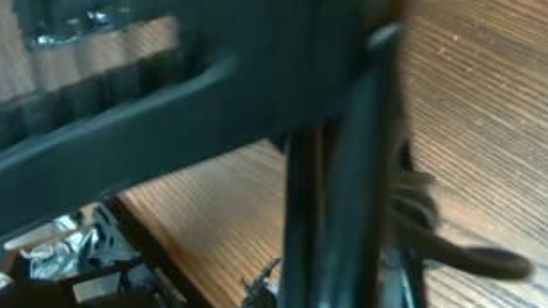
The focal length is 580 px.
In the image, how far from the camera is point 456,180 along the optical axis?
31.8 centimetres

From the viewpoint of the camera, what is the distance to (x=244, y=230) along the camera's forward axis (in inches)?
18.20

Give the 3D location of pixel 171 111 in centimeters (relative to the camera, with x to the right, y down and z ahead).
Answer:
(-1.1, -0.5, 6.2)

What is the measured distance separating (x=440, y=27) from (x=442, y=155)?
0.239 ft

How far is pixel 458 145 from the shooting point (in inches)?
12.43

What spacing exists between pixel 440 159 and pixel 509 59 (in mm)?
69

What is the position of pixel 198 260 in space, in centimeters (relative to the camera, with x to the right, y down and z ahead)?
(-6.3, 9.0, 51.1)

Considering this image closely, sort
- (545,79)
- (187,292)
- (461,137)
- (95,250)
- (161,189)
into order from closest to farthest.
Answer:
(545,79)
(461,137)
(187,292)
(161,189)
(95,250)

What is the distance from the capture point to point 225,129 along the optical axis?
0.064 metres

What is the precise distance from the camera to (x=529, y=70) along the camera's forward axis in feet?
0.922

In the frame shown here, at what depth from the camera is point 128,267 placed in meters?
0.536

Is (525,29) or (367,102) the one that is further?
(525,29)

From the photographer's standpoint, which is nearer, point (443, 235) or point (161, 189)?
point (443, 235)

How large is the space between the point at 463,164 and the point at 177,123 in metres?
0.277

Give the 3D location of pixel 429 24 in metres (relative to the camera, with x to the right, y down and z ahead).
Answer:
(0.090, -0.075, 0.322)

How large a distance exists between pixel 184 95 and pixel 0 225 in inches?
0.98

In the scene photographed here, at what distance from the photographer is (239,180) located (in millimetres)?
462

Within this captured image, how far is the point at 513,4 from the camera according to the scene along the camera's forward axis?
0.284m

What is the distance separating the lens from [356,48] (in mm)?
60

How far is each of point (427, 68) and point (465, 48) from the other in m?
0.026

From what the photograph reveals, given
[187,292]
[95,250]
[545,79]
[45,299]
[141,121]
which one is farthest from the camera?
[95,250]

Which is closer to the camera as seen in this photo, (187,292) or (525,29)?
(525,29)
